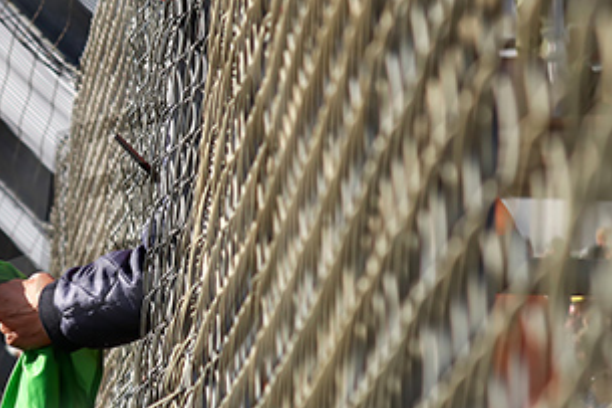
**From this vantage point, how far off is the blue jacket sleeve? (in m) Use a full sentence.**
The camera is separated from the blue jacket sleeve by 2.86 m.

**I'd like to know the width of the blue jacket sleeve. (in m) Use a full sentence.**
The blue jacket sleeve has a width of 0.17 m.

